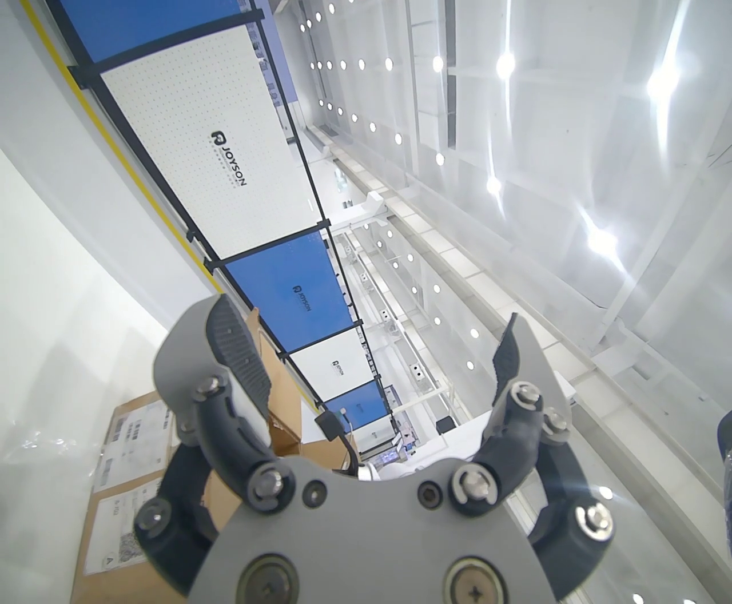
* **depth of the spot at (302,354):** 358 cm
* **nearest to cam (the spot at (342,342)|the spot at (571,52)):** The spot at (342,342)
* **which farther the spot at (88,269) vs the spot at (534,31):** The spot at (534,31)
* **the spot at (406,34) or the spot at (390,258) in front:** The spot at (406,34)
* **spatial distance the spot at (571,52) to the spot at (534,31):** 109 cm
